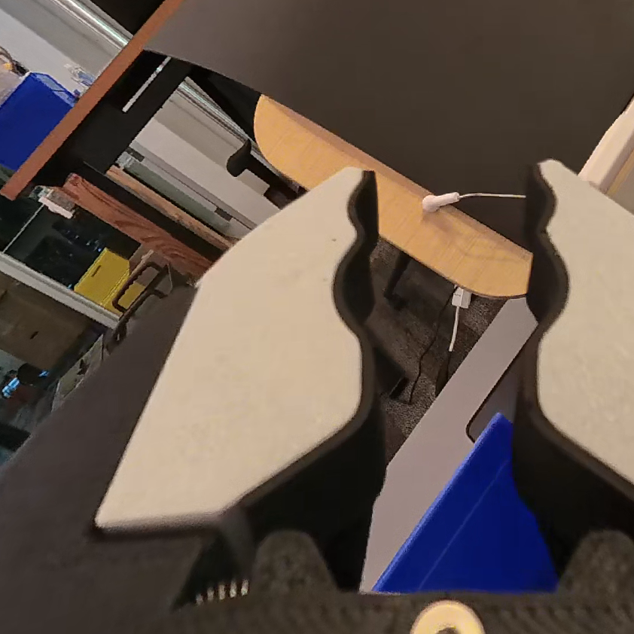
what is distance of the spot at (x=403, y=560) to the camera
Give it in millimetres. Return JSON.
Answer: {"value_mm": 405}
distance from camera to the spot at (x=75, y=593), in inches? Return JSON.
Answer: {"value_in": 2.6}
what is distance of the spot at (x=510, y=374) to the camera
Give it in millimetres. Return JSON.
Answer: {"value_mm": 547}
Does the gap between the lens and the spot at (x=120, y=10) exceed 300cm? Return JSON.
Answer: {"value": false}
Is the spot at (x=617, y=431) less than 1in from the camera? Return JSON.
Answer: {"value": false}
